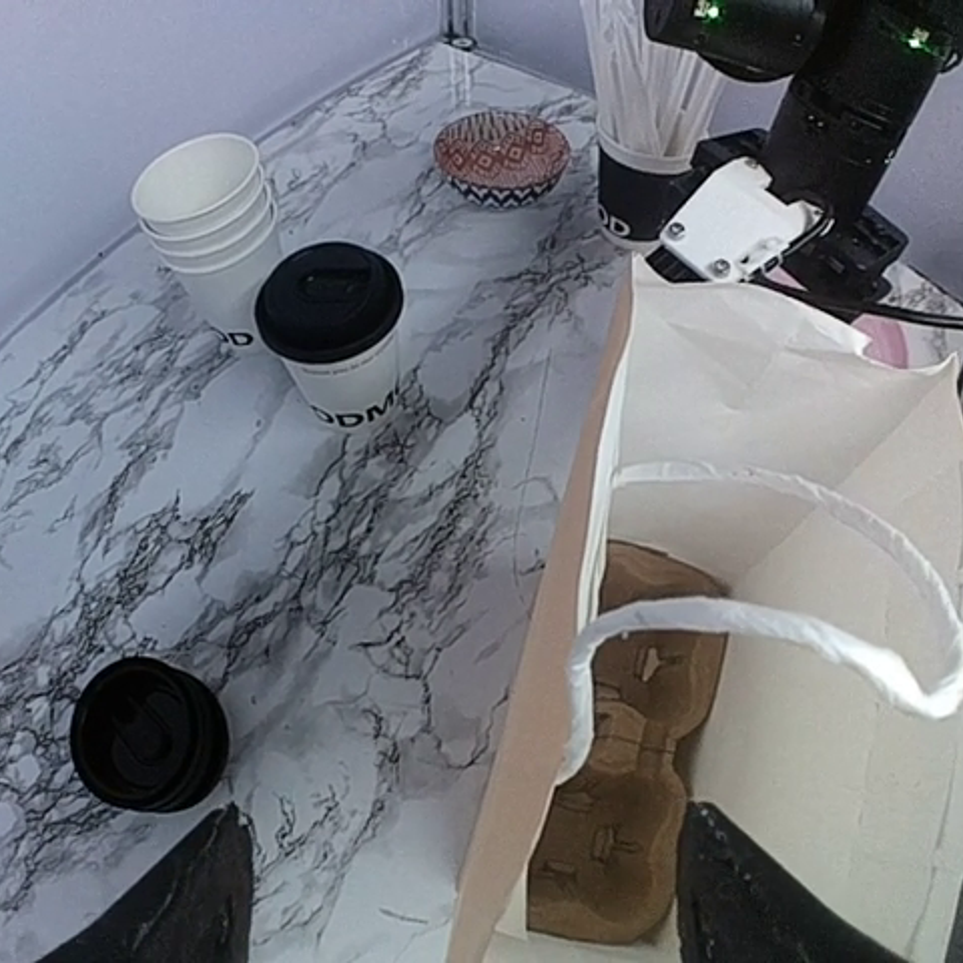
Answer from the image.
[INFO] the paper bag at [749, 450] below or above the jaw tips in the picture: above
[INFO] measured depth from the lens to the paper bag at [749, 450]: 23.5 centimetres
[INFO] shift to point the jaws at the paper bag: right: 10.7 centimetres; up: 0.4 centimetres
